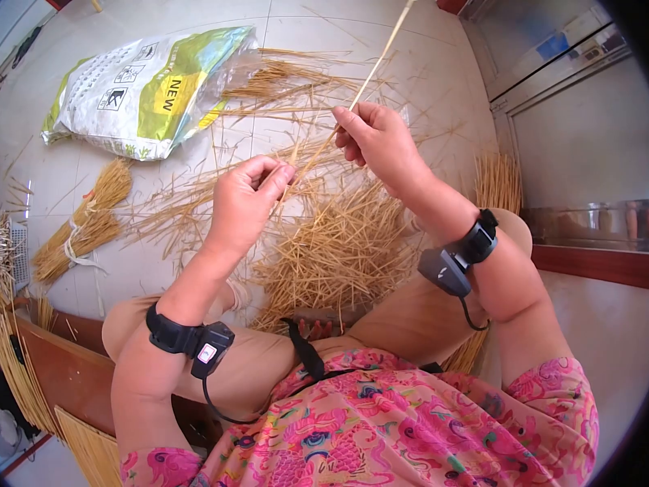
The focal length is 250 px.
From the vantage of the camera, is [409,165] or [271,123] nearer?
[409,165]

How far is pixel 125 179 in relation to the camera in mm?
573

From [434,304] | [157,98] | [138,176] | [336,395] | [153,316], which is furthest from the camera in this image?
[138,176]

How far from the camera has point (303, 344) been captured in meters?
0.44

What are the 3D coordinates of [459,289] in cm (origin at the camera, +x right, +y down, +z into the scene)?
(15.4, 5.3, 25.1)

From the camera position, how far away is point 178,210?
65.4 centimetres

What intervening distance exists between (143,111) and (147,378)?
2.424ft

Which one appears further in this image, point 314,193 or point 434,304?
point 314,193

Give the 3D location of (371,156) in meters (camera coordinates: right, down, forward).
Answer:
(0.047, -0.084, 0.231)

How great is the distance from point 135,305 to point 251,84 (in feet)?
2.18

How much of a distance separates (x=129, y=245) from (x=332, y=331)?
0.70m

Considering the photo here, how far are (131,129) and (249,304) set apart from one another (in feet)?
2.15

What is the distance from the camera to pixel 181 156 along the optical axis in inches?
25.43

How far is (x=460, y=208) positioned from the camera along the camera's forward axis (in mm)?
224

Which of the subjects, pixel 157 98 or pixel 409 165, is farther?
pixel 157 98

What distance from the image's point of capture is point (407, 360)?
1.282 feet

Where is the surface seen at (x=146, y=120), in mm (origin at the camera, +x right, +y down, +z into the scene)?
(-528, -371, 540)

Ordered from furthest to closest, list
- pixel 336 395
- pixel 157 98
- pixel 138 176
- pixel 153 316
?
1. pixel 138 176
2. pixel 157 98
3. pixel 336 395
4. pixel 153 316

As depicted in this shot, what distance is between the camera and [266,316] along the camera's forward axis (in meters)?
0.64

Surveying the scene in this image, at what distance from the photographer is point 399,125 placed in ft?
0.74

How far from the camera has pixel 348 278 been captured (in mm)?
578

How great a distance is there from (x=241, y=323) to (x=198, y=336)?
471mm

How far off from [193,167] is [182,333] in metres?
0.60
